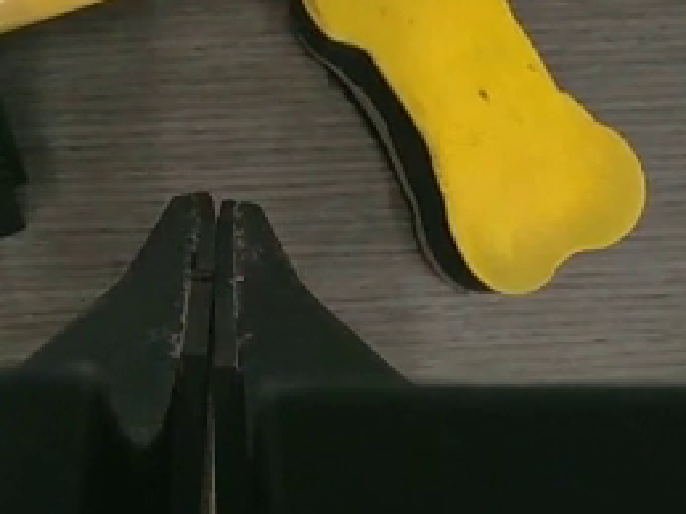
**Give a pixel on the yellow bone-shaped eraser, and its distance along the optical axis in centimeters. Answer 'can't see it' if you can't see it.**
(x=472, y=112), 18.3 centimeters

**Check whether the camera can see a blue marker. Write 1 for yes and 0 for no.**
0

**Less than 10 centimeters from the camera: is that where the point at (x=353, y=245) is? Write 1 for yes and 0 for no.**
0

